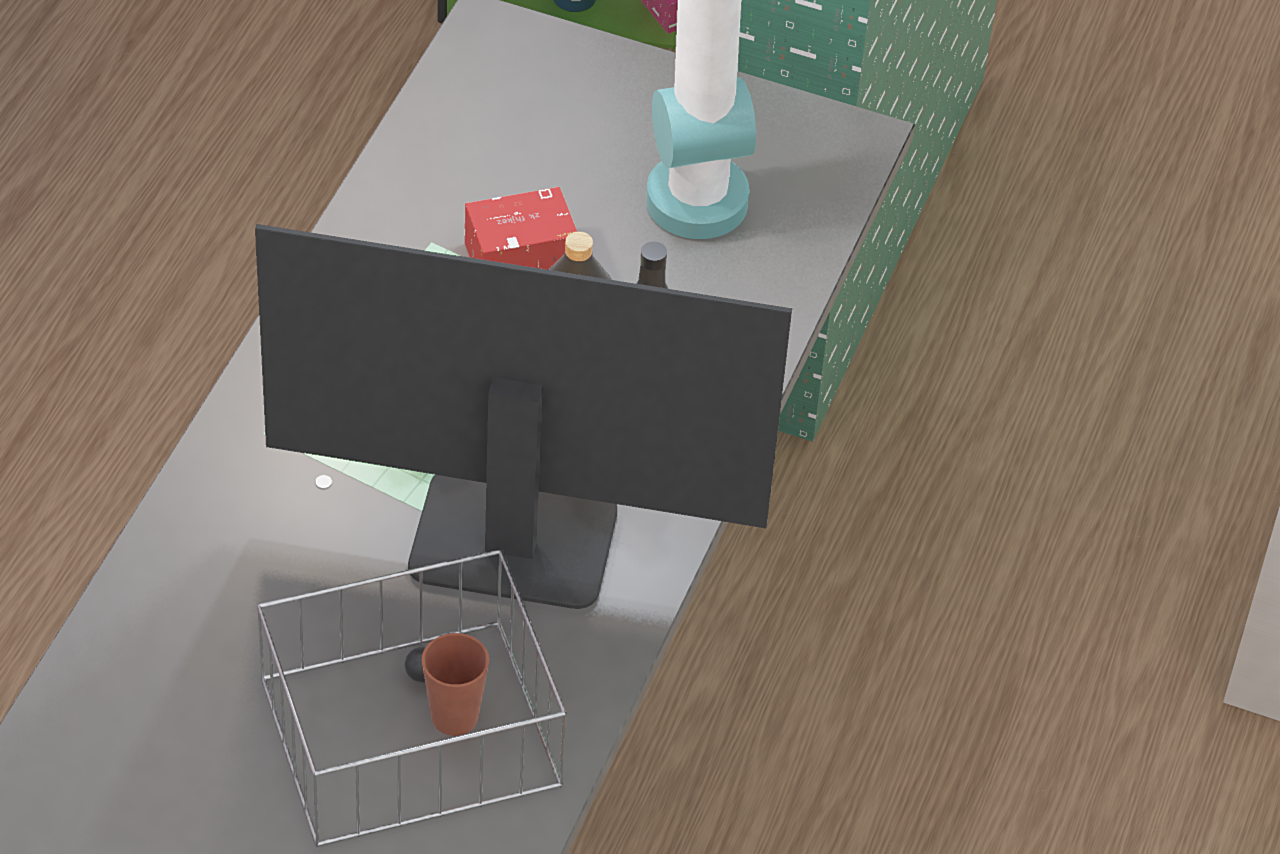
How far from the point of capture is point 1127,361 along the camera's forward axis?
5.51 meters

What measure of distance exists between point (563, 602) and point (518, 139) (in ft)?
2.47

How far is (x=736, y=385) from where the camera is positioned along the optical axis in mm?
3765

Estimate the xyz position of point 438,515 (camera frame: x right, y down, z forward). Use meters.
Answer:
(-0.231, 0.101, 4.038)

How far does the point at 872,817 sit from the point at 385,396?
133.6cm

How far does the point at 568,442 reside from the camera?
3882 millimetres

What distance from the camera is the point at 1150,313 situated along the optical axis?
5.58m

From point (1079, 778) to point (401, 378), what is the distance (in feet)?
5.03

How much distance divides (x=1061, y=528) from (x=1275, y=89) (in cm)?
106.7

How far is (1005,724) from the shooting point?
16.517ft

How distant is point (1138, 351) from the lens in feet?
18.12

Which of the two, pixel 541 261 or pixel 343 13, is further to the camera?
pixel 343 13

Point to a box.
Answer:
(519, 228)

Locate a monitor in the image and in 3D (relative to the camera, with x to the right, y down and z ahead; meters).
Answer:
(519, 400), at (-0.130, -0.029, 3.803)

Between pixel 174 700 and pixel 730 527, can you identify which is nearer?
pixel 174 700

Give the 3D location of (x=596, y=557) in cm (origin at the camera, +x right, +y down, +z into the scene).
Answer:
(-4.9, 14.8, 400.9)

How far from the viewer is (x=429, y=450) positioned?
3.93m

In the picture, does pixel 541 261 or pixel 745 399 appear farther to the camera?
pixel 541 261

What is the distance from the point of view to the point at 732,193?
4368mm
